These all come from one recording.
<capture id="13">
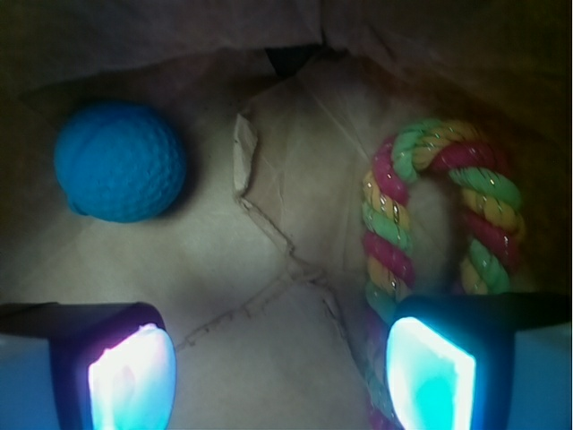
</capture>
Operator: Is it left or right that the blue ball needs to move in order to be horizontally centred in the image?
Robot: Right
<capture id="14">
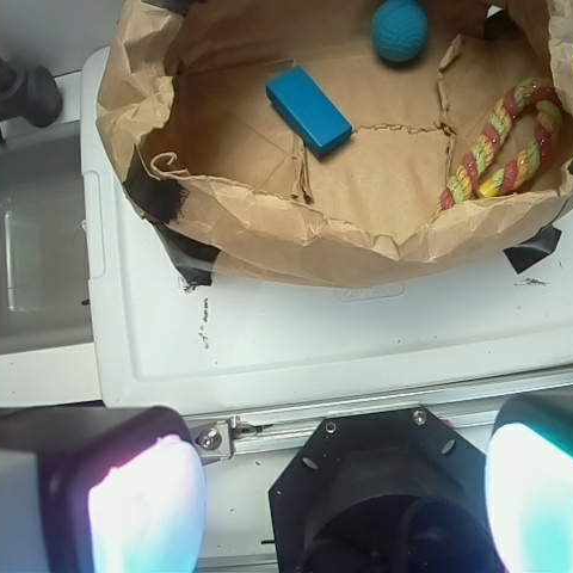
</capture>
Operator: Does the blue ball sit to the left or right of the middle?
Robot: Right
